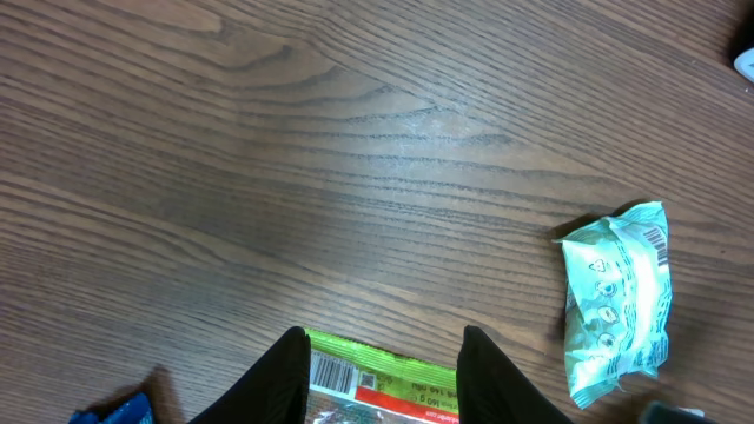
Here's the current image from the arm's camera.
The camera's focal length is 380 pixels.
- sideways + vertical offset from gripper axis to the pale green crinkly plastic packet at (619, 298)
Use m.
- Move 0.150 meters to the right and 0.079 meters down.
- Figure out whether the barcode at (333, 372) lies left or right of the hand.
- Easy: left.
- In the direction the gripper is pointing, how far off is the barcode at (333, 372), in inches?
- About 4.0 inches along the axis.
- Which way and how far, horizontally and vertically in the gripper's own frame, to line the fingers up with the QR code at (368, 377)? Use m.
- To line the gripper up with the QR code at (368, 377) in its own frame, it should move 0.006 meters to the left and 0.132 meters down.
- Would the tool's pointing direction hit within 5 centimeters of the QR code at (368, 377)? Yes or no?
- no
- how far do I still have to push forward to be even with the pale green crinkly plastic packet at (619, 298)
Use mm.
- That'd be 118 millimeters.
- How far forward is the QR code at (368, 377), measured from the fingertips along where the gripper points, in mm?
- It's 105 millimeters.
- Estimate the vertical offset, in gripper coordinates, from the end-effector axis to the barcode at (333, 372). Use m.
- The TCP, moving up or down in the end effector's frame to center on the barcode at (333, 372), needs to go 0.124 meters down.
